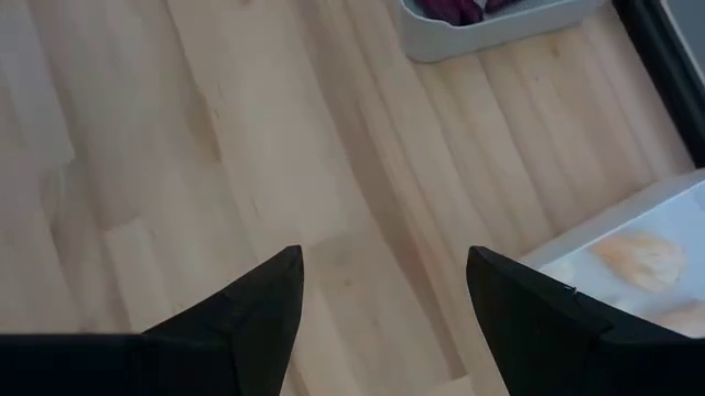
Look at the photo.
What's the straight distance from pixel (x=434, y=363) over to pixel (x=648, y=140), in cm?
It comes to 26.9 cm.

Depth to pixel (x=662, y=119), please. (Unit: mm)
The camera is 311 mm from pixel (x=662, y=119).

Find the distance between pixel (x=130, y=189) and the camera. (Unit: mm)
343 mm from the camera.

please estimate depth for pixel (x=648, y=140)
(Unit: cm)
Maybe 31.0 cm.

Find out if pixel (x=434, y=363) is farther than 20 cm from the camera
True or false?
true

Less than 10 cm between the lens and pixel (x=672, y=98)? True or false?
false

